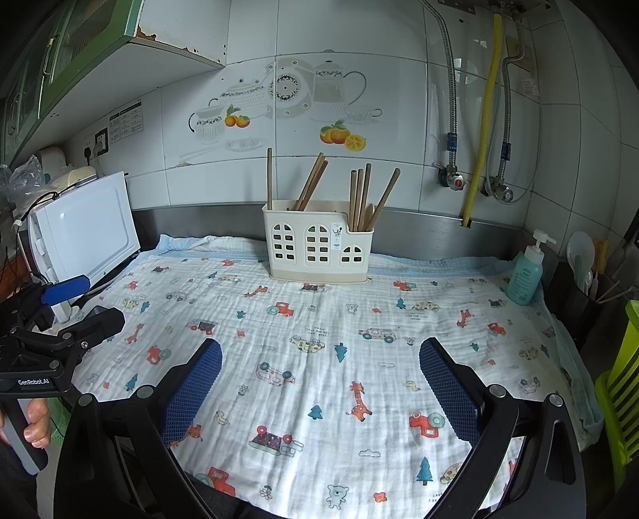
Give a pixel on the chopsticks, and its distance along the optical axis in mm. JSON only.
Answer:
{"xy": [362, 197], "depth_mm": 350}

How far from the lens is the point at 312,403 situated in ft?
0.834

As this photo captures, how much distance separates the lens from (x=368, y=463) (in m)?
0.188

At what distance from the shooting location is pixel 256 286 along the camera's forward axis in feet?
1.498

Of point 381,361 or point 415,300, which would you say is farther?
point 415,300

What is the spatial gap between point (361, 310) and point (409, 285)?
12.7 centimetres

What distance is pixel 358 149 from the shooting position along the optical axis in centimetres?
47.7

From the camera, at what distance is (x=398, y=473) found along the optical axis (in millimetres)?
173

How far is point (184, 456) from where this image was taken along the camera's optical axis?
176mm

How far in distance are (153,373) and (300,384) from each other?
0.210 m

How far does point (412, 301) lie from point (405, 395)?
19.9 centimetres

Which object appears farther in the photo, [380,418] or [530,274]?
[530,274]

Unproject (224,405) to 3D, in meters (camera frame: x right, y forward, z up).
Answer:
(-0.111, 0.244, -0.158)

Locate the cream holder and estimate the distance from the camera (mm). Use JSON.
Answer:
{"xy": [318, 247], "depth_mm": 430}

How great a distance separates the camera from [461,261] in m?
0.531

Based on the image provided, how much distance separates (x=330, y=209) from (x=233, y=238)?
0.857 ft

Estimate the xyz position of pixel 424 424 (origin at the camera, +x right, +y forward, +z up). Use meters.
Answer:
(0.119, 0.220, -0.173)

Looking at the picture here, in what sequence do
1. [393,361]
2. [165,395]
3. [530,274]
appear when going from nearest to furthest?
1. [165,395]
2. [393,361]
3. [530,274]

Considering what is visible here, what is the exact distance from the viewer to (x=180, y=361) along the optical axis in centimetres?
29.5
